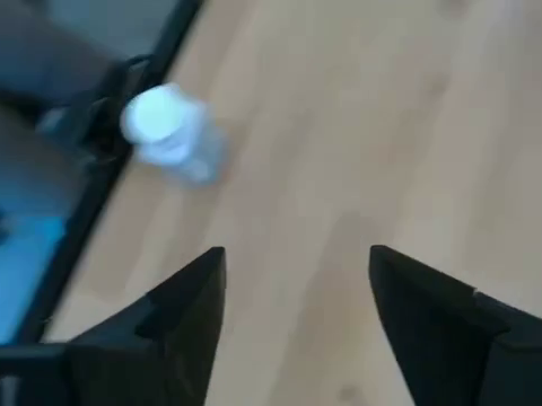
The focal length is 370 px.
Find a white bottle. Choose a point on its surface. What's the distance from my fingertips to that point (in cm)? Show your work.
Where the fingertips would meet: at (303, 265), depth ≈ 10.9 cm
White bottle: at (171, 130), depth ≈ 24.0 cm
Forward = object depth − fingertip depth = 24.0 − 10.9 = 13.1 cm
Right of the fingertips ≈ -7.4 cm
Down from the fingertips ≈ -6.6 cm
Total distance = √(forward² + right² + down²) = √(13.1² + (-7.4)² + (-6.6)²) = 16.4 cm
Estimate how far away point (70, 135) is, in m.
0.284
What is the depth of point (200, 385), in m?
0.078
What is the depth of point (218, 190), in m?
0.313
